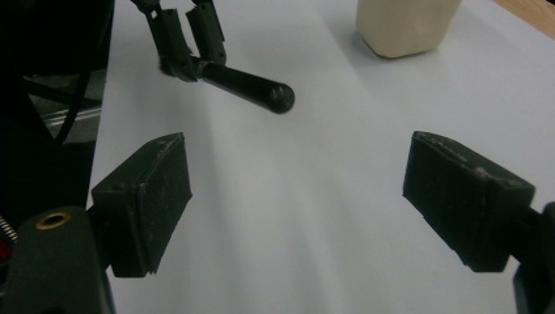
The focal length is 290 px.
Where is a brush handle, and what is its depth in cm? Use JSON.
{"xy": [270, 94], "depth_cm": 10.8}
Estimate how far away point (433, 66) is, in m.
0.303
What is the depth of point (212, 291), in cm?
18.6
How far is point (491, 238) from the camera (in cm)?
7.2
